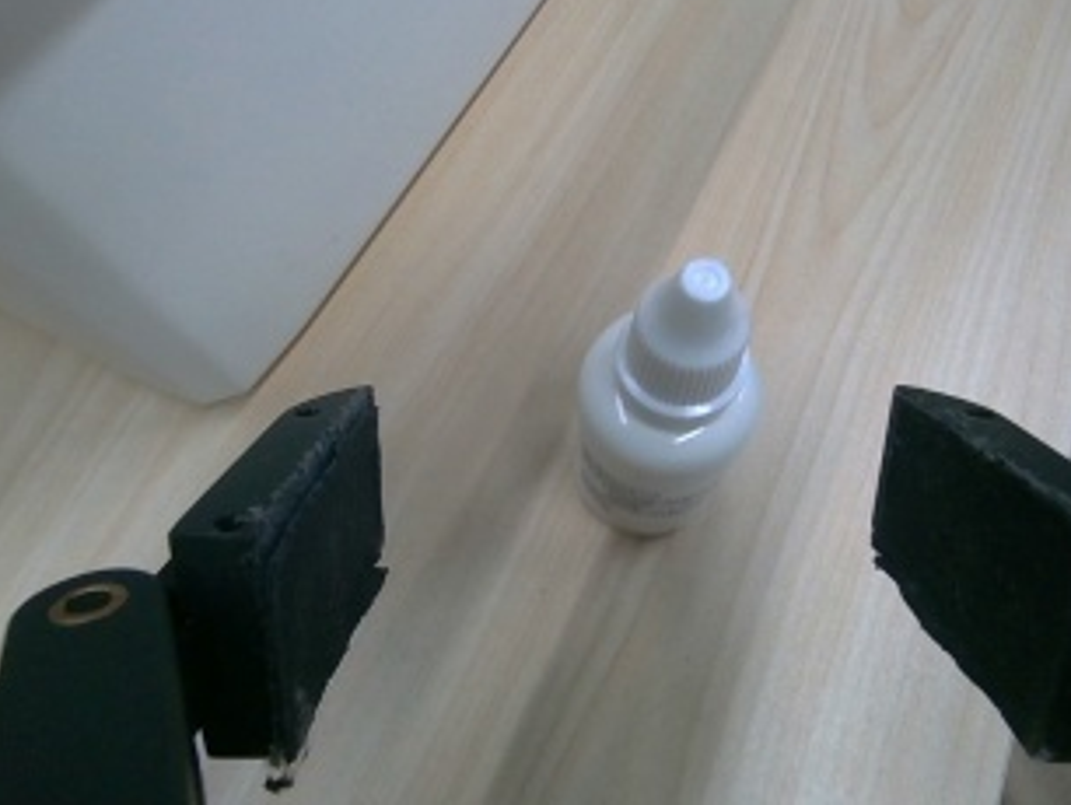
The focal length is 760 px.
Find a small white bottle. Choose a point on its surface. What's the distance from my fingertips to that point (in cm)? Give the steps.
Where the fingertips would meet: pixel (632, 428), depth ≈ 11.2 cm
Small white bottle: pixel (670, 379), depth ≈ 10.8 cm
Forward = object depth − fingertip depth = 10.8 − 11.2 = -0.4 cm
Right of the fingertips ≈ 0.5 cm
Down from the fingertips ≈ -0.7 cm
Straight-line distance = √(forward² + right² + down²) = √((-0.4)² + 0.5² + (-0.7)²) = 0.9 cm
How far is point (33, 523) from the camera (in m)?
0.171
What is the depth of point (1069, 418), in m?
0.180
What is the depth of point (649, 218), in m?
0.201
